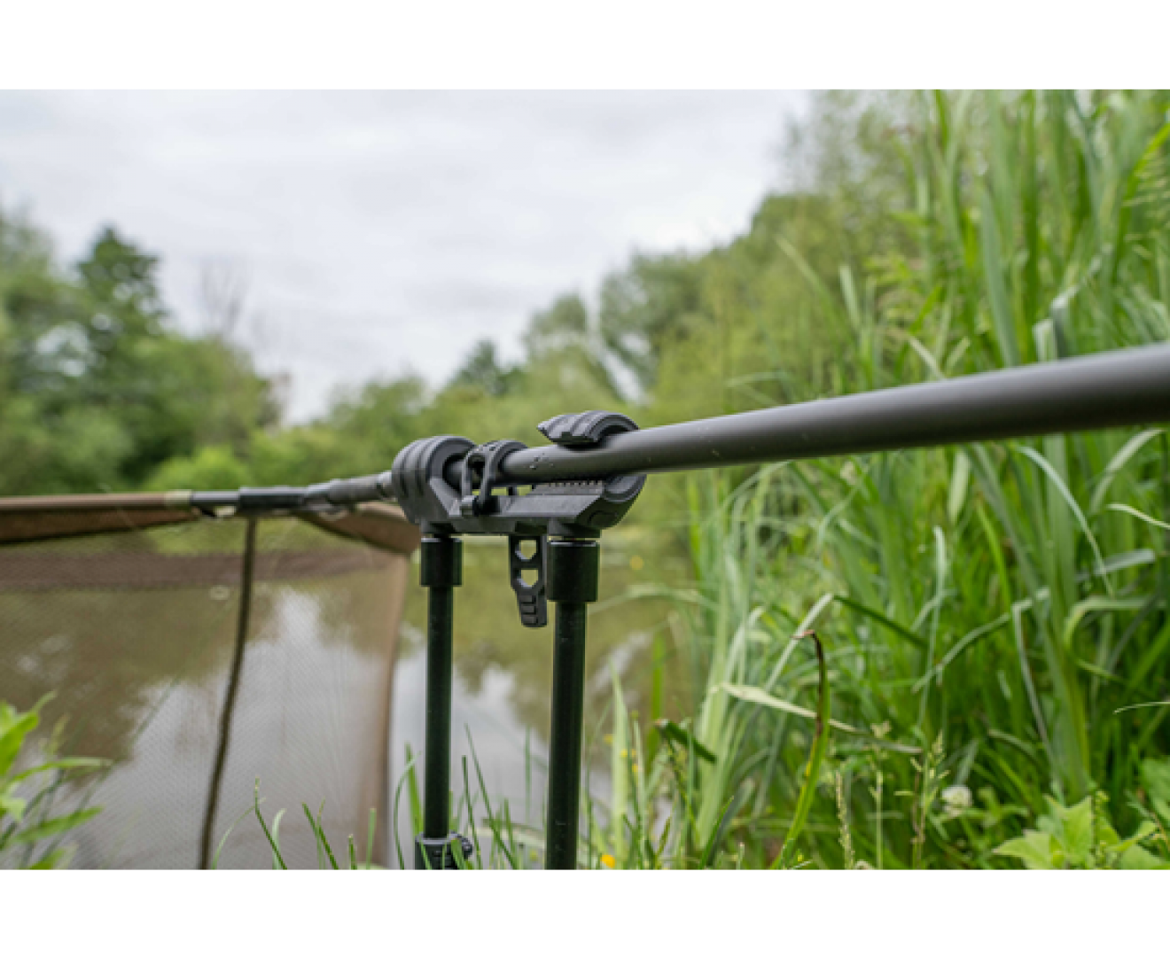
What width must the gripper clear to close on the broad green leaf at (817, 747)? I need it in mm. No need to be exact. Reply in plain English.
Maybe 10 millimeters.

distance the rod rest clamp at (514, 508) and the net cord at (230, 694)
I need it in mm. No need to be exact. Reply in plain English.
Close to 667 millimeters.

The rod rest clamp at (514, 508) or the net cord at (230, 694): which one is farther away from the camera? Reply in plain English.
It's the net cord.

